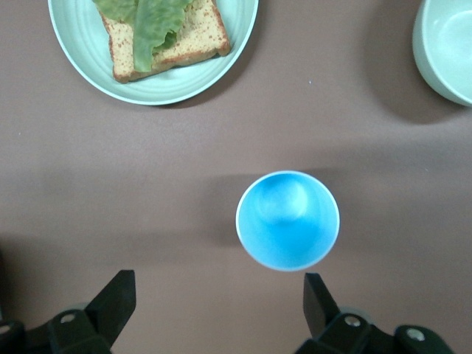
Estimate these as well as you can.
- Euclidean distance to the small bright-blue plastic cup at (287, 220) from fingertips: 14.7 cm
